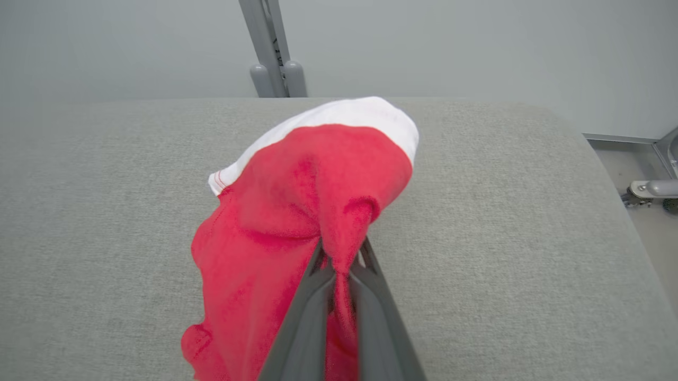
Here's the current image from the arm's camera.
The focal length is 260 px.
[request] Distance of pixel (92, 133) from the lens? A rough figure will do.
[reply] around 29 centimetres
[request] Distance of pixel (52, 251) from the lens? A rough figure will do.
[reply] around 21 centimetres
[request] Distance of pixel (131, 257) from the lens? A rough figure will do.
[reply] around 20 centimetres
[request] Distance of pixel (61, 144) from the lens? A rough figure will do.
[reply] around 28 centimetres
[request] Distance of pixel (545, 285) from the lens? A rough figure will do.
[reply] around 20 centimetres
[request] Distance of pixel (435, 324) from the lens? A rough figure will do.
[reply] around 18 centimetres
